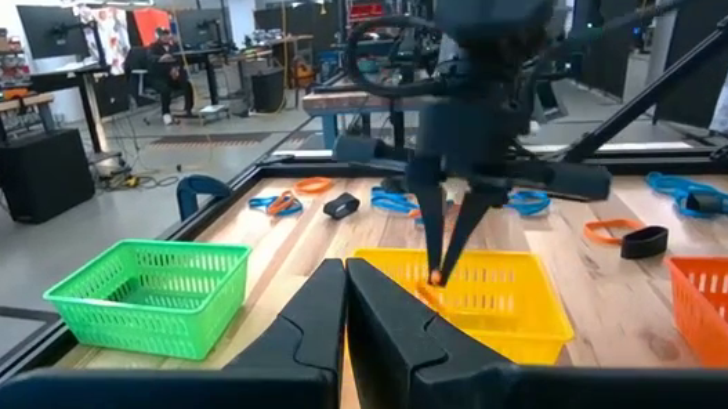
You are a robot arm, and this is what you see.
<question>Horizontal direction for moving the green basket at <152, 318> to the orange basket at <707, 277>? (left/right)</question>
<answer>right</answer>
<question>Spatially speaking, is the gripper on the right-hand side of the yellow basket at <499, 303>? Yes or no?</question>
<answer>no</answer>
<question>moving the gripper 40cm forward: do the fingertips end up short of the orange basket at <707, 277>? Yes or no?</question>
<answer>no</answer>
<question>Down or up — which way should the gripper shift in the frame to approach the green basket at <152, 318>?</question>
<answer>down</answer>
